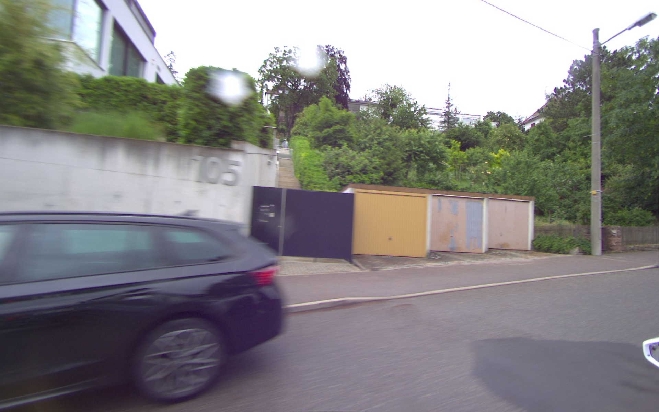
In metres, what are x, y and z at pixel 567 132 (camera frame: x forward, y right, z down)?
(33.87, 23.59, -7.36)

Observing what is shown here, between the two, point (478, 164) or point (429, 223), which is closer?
point (429, 223)

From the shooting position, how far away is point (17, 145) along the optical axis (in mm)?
5419

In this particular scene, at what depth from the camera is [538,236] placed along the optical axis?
48.4ft

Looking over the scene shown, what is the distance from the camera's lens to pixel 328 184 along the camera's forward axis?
16749 mm

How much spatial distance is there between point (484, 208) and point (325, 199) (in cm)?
718

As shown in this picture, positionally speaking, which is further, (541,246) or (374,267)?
(541,246)

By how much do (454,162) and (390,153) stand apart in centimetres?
1790

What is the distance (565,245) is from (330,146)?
46.4 ft

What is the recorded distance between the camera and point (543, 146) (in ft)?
121

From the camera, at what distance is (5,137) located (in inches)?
209

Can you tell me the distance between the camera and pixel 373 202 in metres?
11.8

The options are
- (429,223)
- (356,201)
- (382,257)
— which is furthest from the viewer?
(429,223)

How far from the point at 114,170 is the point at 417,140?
21330 millimetres

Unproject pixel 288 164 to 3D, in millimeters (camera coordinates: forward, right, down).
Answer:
(28998, -3716, -3598)

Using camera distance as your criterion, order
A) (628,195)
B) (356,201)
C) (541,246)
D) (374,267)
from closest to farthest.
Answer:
1. (374,267)
2. (356,201)
3. (541,246)
4. (628,195)

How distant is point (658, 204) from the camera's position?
2230cm

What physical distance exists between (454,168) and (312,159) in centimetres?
2042

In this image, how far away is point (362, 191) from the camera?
11717 millimetres

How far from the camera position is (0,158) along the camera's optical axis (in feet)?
17.4

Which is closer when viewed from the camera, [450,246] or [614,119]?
[450,246]

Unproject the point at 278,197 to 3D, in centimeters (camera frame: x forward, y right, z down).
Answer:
(1026, -161, -32)

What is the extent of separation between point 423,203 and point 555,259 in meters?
4.48
